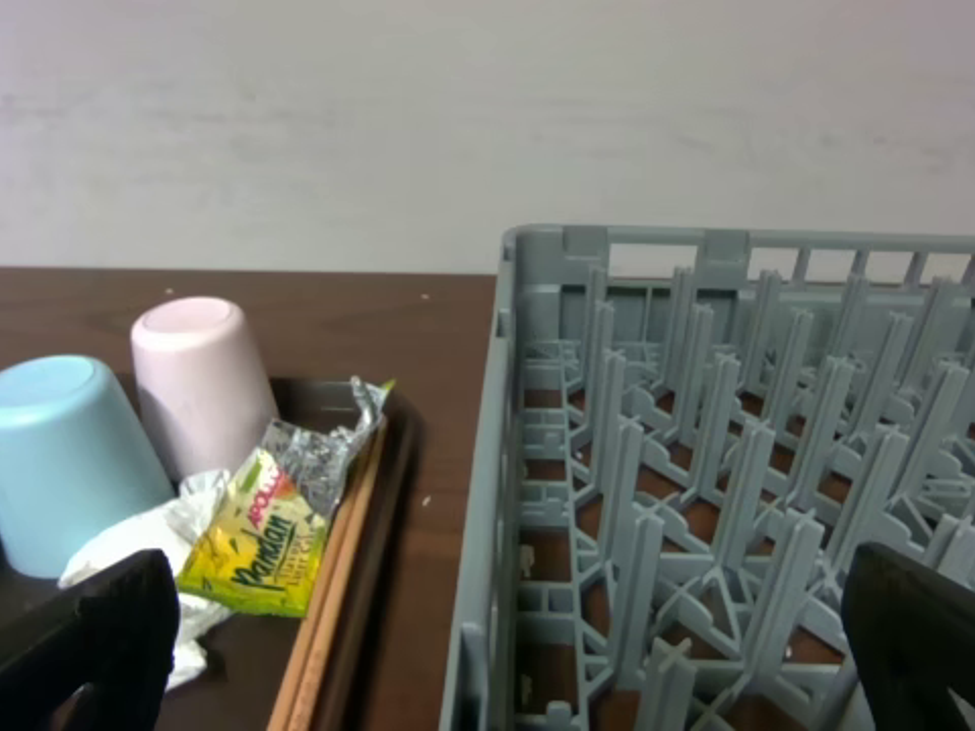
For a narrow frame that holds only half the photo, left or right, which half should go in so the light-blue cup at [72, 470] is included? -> Left
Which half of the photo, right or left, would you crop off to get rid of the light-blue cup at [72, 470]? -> Left
